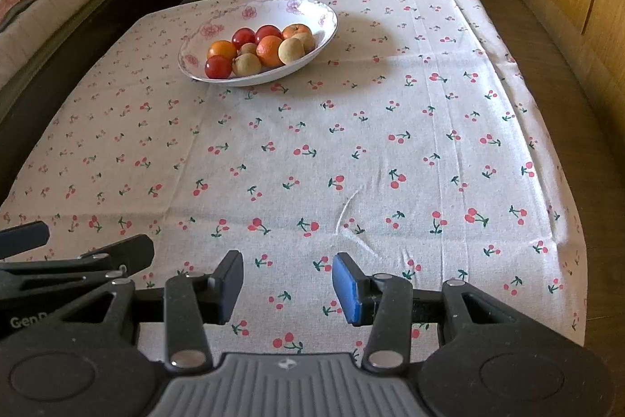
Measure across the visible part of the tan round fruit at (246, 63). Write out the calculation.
Real size: about 2.9 cm
Opposite edges: (232, 66), (260, 62)
Apparent size = sqrt((260 - 232)^2 + (66 - 62)^2) = 28 px
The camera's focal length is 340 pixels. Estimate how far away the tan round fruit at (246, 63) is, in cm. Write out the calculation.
Depth = focal length * real size / apparent size = 340 * 2.9 / 28 = 35.2 cm
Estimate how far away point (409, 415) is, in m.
0.042
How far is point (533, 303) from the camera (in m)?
0.169
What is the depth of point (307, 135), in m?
0.295
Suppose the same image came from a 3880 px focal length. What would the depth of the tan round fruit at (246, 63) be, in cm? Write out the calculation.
Depth = focal length * real size / apparent size = 3880 * 2.9 / 28 = 401.9 cm
